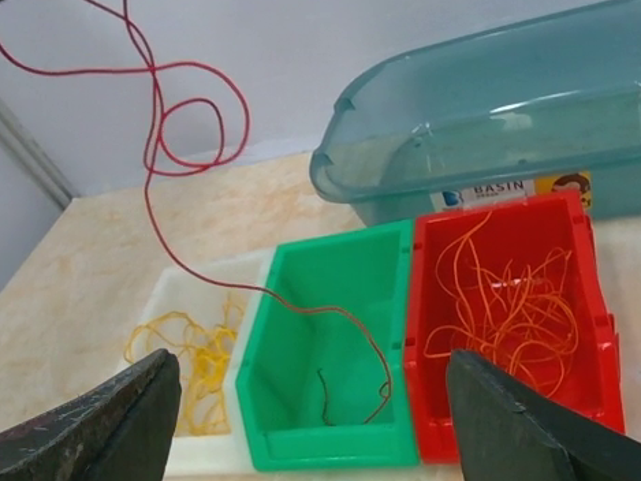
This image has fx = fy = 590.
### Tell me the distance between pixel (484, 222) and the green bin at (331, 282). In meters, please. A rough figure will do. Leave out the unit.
0.14

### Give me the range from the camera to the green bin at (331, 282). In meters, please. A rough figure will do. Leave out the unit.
0.50

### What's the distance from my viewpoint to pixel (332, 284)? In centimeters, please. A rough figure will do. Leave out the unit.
50

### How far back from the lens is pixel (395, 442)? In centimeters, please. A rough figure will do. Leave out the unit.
37

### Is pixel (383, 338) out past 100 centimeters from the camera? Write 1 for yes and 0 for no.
0

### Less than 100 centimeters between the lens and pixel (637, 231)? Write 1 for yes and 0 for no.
1

